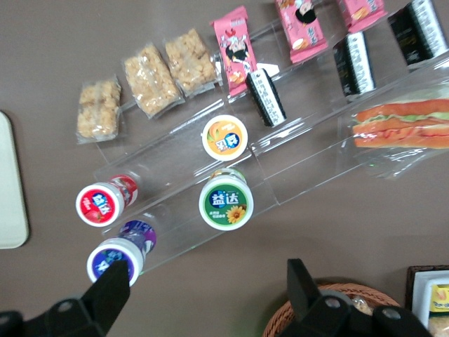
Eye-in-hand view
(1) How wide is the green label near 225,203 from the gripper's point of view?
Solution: 4.2 centimeters
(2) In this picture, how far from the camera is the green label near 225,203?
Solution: 27.3 centimeters
